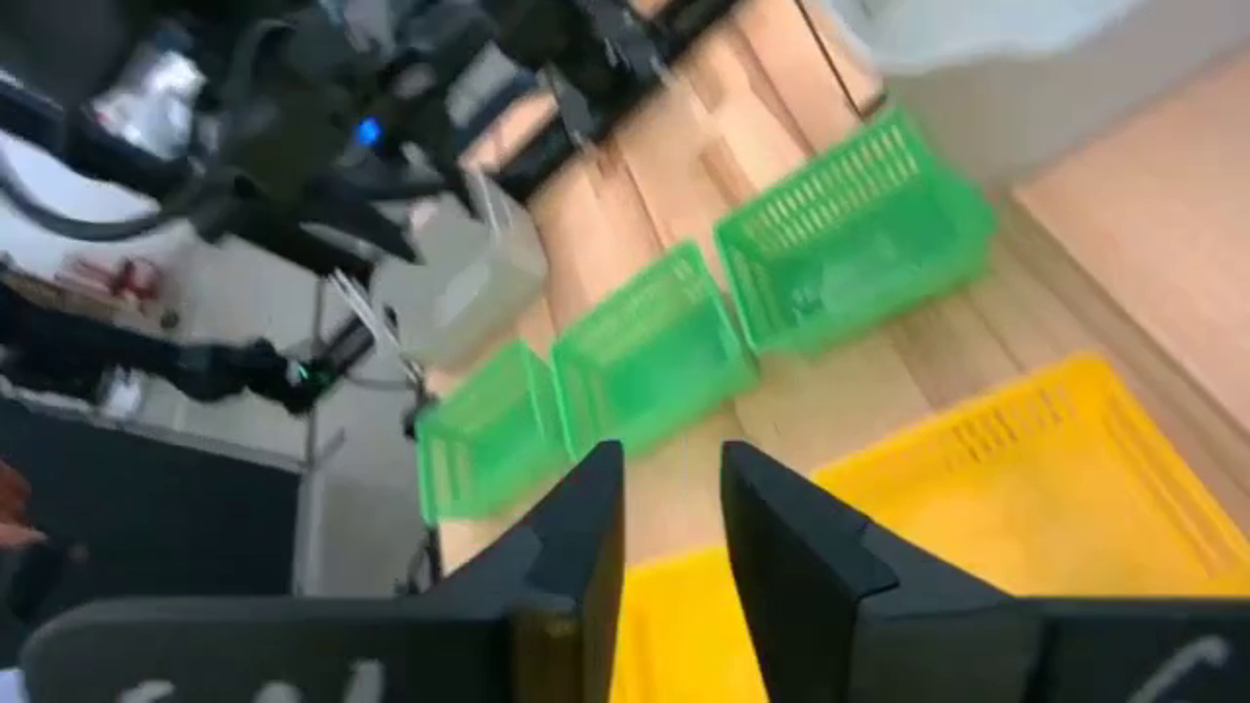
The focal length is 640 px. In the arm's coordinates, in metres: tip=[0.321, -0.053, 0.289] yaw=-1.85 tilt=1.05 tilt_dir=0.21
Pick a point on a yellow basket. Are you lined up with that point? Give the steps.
Yellow basket: pixel (1040, 487)
Spot straight below the gripper: (1020, 628)
Error right in the image: about 0.027 m
Error up in the image: about 0.065 m
Image right, in the arm's axes = (cos(yaw), sin(yaw)) = (cos(-1.85), sin(-1.85)) = (-0.276, -0.961)
Image up, in the arm's axes = (-sin(yaw), cos(yaw)) = (0.961, -0.276)
Move = error right * image right + error up * image up = 0.027 * (-0.276, -0.961) + 0.065 * (0.961, -0.276) = (0.055, -0.044) m
Target = tip + move = (0.321, -0.053) + (0.055, -0.044) = (0.376, -0.097) m
Length of the move = sqrt(0.055^2 + (-0.044)^2) = 0.070 m
Lined up (within 0.02 m)? 0.070 >= 0.02, so no
